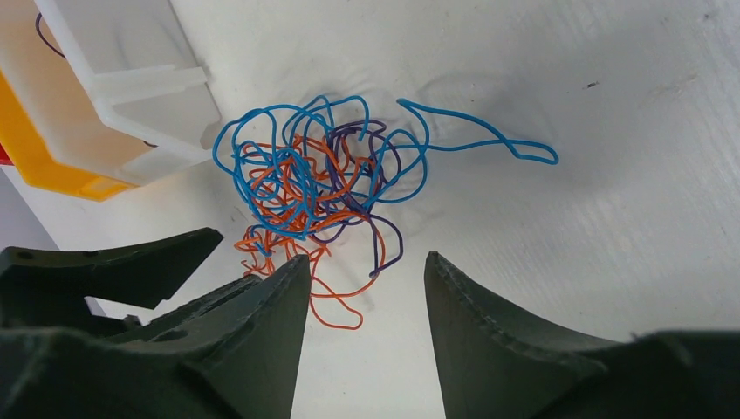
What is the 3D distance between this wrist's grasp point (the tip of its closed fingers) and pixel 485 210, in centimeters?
8.0

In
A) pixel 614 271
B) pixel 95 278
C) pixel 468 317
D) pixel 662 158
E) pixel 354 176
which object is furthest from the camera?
pixel 95 278

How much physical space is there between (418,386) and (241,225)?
0.652 ft

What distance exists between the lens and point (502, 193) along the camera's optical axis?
18.9 centimetres

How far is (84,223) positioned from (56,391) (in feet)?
2.24

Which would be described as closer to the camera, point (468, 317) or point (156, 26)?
point (468, 317)

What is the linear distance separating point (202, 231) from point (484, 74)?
0.728 feet

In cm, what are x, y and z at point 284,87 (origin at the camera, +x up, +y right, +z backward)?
(7.9, -5.5, -23.8)

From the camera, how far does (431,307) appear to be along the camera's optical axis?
134 mm

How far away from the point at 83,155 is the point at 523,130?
32.2 centimetres

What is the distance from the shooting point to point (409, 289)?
25.1 centimetres

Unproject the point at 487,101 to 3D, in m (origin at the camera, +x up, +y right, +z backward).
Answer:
(0.052, 0.054, -0.174)

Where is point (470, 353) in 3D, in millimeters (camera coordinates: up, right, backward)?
(-31, 22, -83)

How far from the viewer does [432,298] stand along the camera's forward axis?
13.1 cm

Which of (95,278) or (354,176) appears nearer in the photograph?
(354,176)

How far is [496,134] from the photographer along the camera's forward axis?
0.584 feet

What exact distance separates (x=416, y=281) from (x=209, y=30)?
218 millimetres

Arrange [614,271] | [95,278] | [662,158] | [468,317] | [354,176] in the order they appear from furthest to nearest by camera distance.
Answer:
[95,278]
[354,176]
[614,271]
[662,158]
[468,317]

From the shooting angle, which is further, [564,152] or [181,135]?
[181,135]

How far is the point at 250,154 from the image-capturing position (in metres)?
0.26

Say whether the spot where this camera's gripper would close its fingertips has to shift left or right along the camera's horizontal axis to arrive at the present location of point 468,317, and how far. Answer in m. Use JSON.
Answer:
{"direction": "right", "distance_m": 0.023}

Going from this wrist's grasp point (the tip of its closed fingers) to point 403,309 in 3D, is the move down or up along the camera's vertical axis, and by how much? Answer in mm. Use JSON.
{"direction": "down", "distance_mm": 49}

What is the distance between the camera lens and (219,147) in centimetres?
28.5

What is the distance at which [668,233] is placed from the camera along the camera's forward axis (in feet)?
0.51

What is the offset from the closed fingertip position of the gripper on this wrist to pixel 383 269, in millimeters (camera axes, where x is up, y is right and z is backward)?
(-21, 10, -108)

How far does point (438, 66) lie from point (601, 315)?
0.481 ft

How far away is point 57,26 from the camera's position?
0.670 feet
